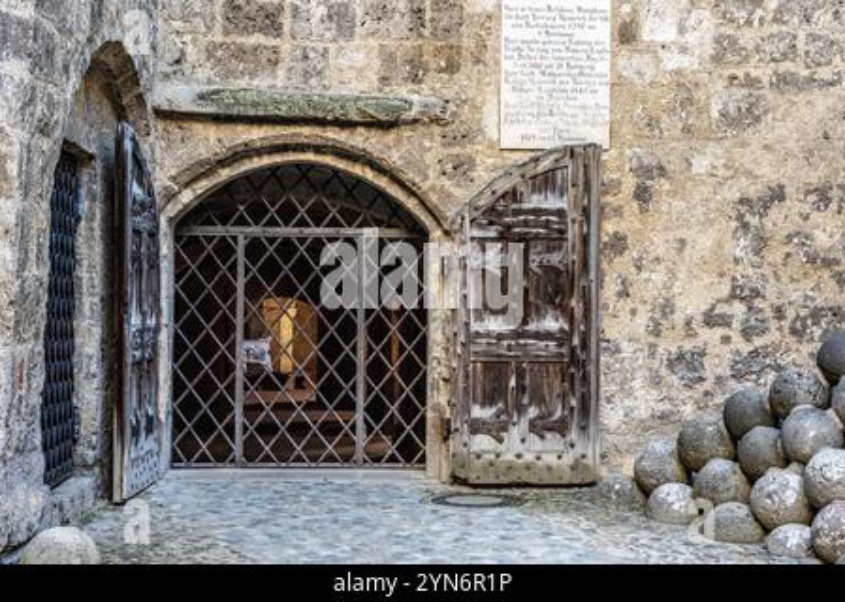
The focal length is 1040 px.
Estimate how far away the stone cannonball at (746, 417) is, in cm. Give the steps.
Edges: (723, 421), (768, 402)
Physical size: about 25.7 cm
Apparent size = sqrt((768 - 723)^2 + (421 - 402)^2) = 49 px
Distance = focal length * physical size / apparent size = 1040 * 25.7 / 49 = 545.5 cm
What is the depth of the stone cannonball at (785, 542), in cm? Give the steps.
Edges: (765, 541), (811, 541)
Physical size: about 20.7 cm
Apparent size = 811 - 765 = 46 px
Distance = focal length * physical size / apparent size = 1040 * 20.7 / 46 = 468.0 cm
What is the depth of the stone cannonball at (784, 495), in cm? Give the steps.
Edges: (773, 468), (773, 529)
Physical size: about 28.4 cm
Apparent size = 529 - 468 = 61 px
Distance = focal length * physical size / apparent size = 1040 * 28.4 / 61 = 484.2 cm
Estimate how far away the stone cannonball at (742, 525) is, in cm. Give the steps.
Edges: (712, 532), (764, 532)
Physical size: about 24.8 cm
Apparent size = 764 - 712 = 52 px
Distance = focal length * physical size / apparent size = 1040 * 24.8 / 52 = 496.0 cm
